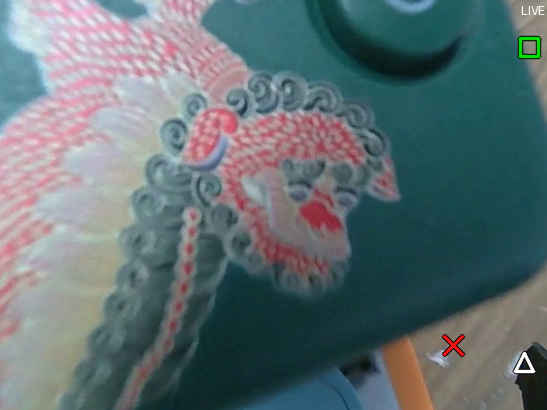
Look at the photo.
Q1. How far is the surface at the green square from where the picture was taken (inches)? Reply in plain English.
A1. Maybe 5.6 inches.

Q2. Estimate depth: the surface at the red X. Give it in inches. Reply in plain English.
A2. Roughly 5.2 inches from the viewpoint.

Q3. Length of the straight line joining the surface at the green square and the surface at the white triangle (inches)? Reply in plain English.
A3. My estimate is 4.0 inches.

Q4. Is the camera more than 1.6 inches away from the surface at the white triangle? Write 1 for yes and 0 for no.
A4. 1

